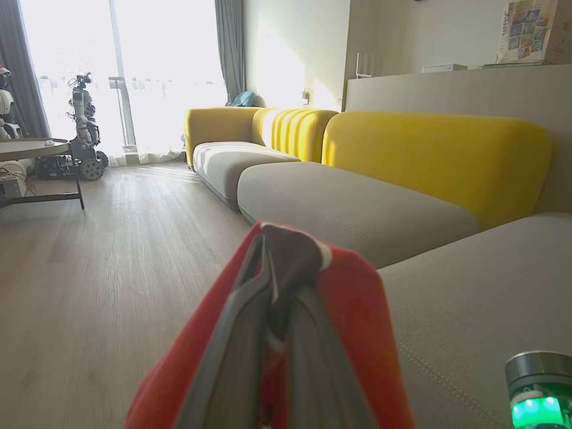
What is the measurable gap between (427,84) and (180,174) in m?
2.410

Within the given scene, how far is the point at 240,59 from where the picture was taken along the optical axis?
144.56 inches

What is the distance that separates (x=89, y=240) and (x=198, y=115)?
5.293 feet

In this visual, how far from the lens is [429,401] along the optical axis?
0.437 meters

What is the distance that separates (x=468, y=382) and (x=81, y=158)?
329.2 centimetres

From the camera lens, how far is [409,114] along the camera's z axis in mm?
1381

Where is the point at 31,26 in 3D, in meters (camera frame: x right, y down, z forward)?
(-2.527, -1.865, 2.671)

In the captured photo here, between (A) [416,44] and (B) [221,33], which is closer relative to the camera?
(A) [416,44]

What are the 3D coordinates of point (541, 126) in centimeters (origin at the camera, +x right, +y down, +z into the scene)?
(99.4, -34.5, 110.2)

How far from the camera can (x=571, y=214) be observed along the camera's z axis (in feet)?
3.326

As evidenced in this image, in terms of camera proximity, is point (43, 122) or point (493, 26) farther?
point (43, 122)

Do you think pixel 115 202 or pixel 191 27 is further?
pixel 191 27

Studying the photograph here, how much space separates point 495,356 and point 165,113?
383.3 cm

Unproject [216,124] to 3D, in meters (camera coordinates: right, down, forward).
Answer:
(-0.678, -0.881, 2.806)

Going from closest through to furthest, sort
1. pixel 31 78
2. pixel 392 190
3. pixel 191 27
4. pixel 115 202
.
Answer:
pixel 392 190
pixel 115 202
pixel 31 78
pixel 191 27

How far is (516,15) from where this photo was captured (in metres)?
1.151

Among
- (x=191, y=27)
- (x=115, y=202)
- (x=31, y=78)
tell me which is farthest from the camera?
(x=191, y=27)

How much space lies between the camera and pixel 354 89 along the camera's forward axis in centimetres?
198.4

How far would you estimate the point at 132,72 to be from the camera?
3.227m

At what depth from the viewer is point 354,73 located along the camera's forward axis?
6.787 feet

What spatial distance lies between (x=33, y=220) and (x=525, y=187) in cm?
264.3

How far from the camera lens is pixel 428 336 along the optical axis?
1.628 feet

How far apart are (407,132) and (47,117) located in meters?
3.492
